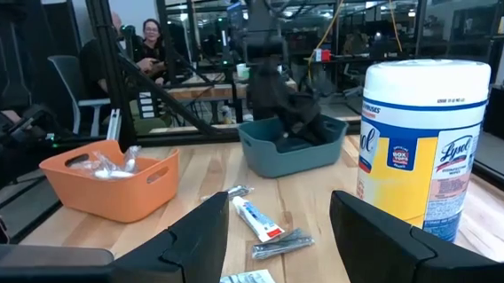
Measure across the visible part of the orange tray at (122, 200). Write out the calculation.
Actual span ≈ 20.6 cm
Edge pixels: (43, 169), (177, 190)
Span in the image = √((177 - 43)² + (190 - 169)²) = 136 px
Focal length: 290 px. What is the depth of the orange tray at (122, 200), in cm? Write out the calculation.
Depth = focal length · actual span / span in the image = 290 · 20.6 / 136 = 43.9 cm
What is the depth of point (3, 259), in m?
0.252
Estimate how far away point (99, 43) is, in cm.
66.3
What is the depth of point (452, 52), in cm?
385.4
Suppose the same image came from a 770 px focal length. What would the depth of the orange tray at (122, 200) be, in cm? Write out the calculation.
Depth = focal length · actual span / span in the image = 770 · 20.6 / 136 = 116.6 cm
